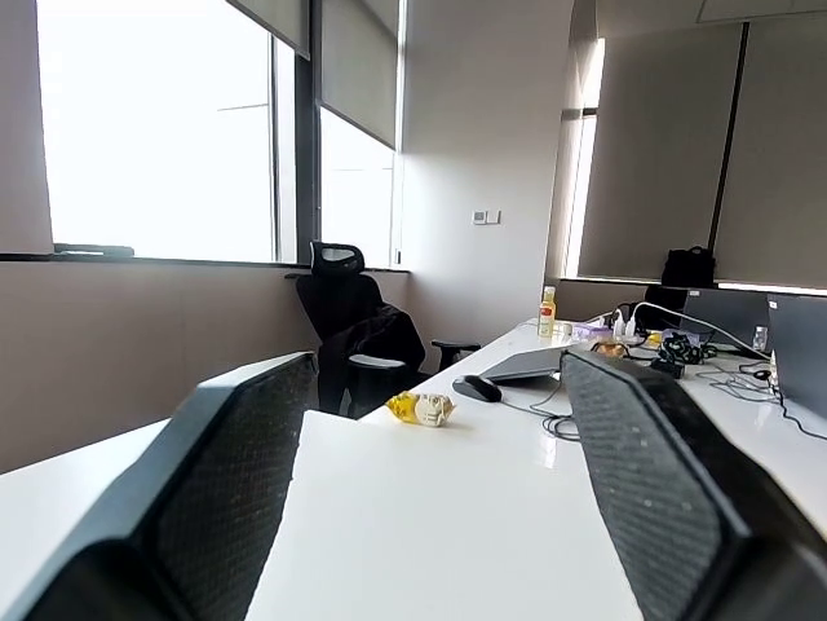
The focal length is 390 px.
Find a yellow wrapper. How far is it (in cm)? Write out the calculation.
Position in the image: (429, 410)
Edge pixels: (387, 406), (451, 412)
Size in the image = √((451 - 387)² + (412 - 406)²) = 64 px
Actual size ≈ 9.7 cm
Distance from the camera = focal length × actual size / size in the image = 390 × 9.7 / 64 = 59.1 cm
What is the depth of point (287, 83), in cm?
168.2
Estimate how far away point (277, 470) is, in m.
0.079
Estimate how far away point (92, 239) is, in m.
1.114
